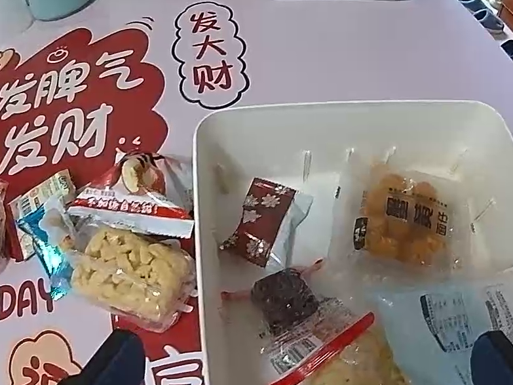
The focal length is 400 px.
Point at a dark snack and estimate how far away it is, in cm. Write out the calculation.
Position in the image: (284, 296)
Edges: (270, 274), (298, 323)
Size in pixels = √((298 - 270)² + (323 - 274)²) = 56 px
Real size ≈ 4.0 cm
Depth = focal length · real size / size in pixels = 400 · 4.0 / 56 = 28.6 cm
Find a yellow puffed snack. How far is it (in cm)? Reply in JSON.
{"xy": [133, 269], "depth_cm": 27.0}
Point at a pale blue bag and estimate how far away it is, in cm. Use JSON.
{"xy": [457, 368], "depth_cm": 22.4}
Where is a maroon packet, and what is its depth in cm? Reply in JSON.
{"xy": [264, 217], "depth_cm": 30.9}
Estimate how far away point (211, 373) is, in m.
0.197
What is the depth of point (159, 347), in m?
0.273
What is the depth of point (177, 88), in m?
0.399
